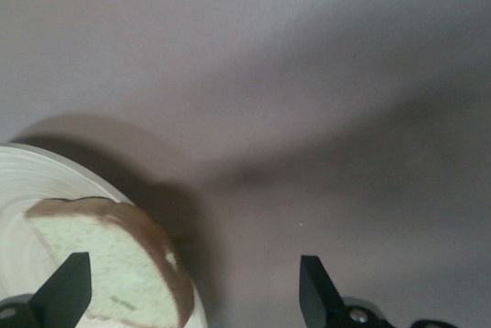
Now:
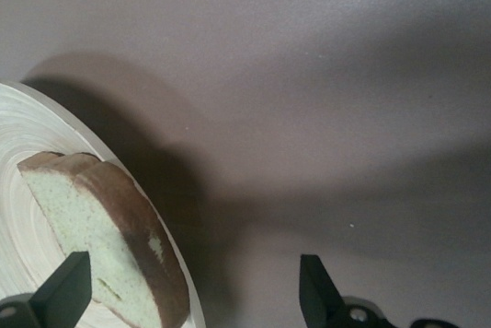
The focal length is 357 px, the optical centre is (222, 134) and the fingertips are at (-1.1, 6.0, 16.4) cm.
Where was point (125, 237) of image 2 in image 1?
[150, 256]
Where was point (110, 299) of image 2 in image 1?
[123, 312]
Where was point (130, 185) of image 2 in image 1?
[146, 217]
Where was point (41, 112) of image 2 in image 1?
[54, 168]
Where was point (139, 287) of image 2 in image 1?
[158, 293]
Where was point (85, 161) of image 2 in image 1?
[104, 204]
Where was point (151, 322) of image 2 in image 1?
[166, 318]
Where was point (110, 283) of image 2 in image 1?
[125, 297]
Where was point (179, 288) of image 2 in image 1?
[188, 288]
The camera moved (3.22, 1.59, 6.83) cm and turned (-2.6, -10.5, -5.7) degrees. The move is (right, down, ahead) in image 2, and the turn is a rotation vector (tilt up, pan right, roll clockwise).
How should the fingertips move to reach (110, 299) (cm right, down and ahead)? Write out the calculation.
Match in image 1: (123, 312)
Lens distortion: small
With the camera's turn undone = (123, 312) rotated by (2.6, 10.5, 5.7) degrees = (177, 279)
Disparity in x = 177 - 110 = 67 px
Pixels from centre = 177 - 222 = -45 px
Depth = (focal length * move right - pixels from centre * move ahead) / disparity = (357 * 3.22 - (-45) * 6.83) / 67 = (1149.54 - (-307.35)) / 67 = 1456.89 / 67 = 21.7 cm
Right of the camera = (x - centre x) * depth / focal length = (110 - 222) * 21.7 / 357 = -6.8 cm
Down from the camera = (y - centre y) * depth / focal length = (299 - 134) * 21.7 / 357 = 10.0 cm
From the fingertips = (right, down, depth) - fingertips = (-6.8, 10.0, 21.7) - (-1.1, 6.0, 16.4) = (-5.7, 4.0, 5.3) cm
Would the fingertips close on that exact spot? no
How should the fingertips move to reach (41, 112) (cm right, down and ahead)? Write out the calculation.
Match in image 1: (54, 168)
Lens distortion: small
With the camera's turn undone = (54, 168) rotated by (2.6, 10.5, 5.7) degrees = (127, 137)
Disparity in x = 127 - 41 = 86 px
Pixels from centre = 127 - 222 = -95 px
Depth = (focal length * move right - pixels from centre * move ahead) / disparity = (357 * 3.22 - (-95) * 6.83) / 86 = (1149.54 - (-648.85)) / 86 = 1798.39 / 86 = 20.9 cm
Right of the camera = (x - centre x) * depth / focal length = (41 - 222) * 20.9 / 357 = -10.6 cm
Down from the camera = (y - centre y) * depth / focal length = (112 - 134) * 20.9 / 357 = -1.3 cm
From the fingertips = (right, down, depth) - fingertips = (-10.6, -1.3, 20.9) - (-1.1, 6.0, 16.4) = (-9.5, -7.3, 4.5) cm
Would the fingertips close on that exact spot? no
